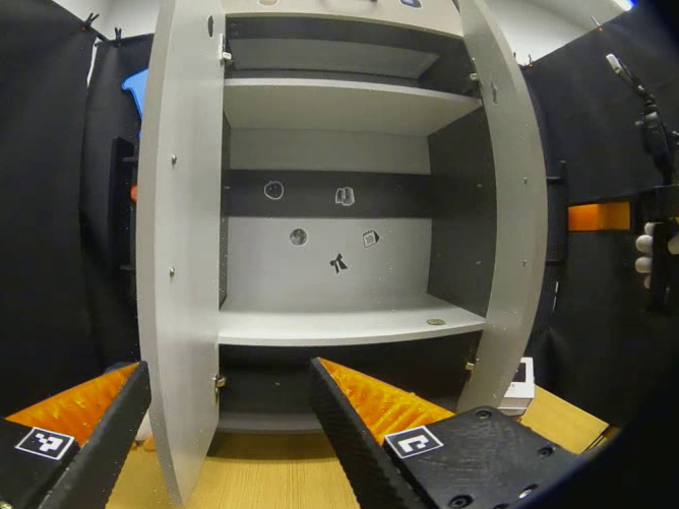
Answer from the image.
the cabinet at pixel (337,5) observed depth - 0.414 m
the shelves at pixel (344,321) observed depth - 0.566 m
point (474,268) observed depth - 0.595 m
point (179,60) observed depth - 0.196 m
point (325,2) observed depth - 0.409 m
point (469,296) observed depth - 0.607 m
